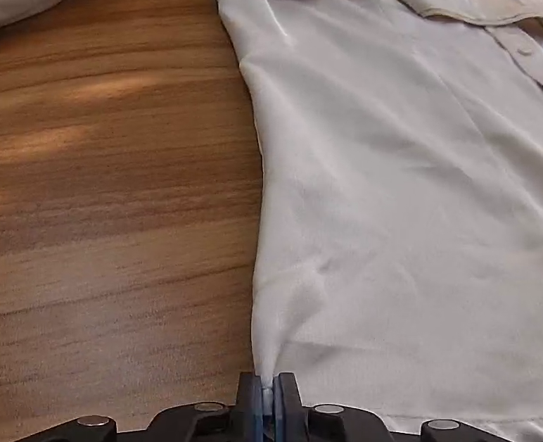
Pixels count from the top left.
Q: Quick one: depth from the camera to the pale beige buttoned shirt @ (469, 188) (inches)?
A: 9.9 inches.
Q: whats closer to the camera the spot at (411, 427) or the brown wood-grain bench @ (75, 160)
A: The spot at (411, 427).
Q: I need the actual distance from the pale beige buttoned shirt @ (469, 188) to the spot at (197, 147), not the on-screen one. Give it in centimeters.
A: 13.5 centimeters.
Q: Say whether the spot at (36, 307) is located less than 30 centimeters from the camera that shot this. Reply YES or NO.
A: YES.
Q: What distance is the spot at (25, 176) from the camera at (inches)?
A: 9.0 inches.
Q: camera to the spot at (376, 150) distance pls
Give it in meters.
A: 0.260 meters.
